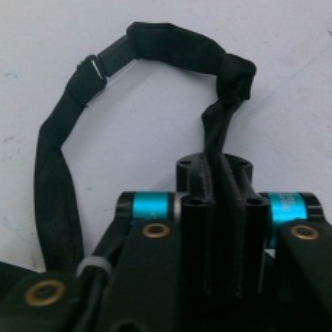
Estimate how far from the lens the black strap at pixel (178, 51) is. -> approximately 135mm
checking depth order, the point at (83, 248) or the point at (255, 265) nearer the camera? -> the point at (255, 265)
Figure out the depth difference between the point at (113, 133) and the closer point at (255, 236) -> approximately 56mm
Which is further into the scene, the point at (78, 255) or the point at (3, 173)? -> the point at (3, 173)
how far away is the point at (76, 210) from the camera in this shot -> approximately 118mm
